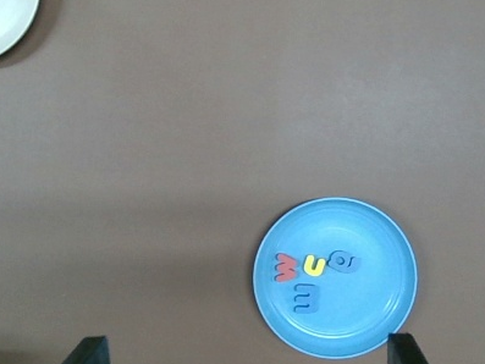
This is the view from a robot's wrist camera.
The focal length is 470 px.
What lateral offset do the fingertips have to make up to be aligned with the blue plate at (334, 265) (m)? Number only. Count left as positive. -0.080
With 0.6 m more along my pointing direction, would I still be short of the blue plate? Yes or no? No.
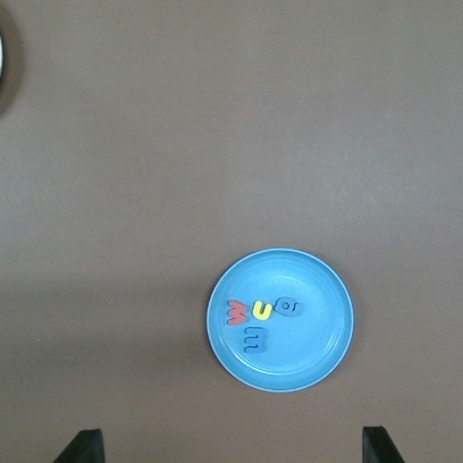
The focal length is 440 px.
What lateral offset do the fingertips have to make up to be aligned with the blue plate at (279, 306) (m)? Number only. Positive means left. -0.037
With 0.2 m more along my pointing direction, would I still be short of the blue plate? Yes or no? Yes.
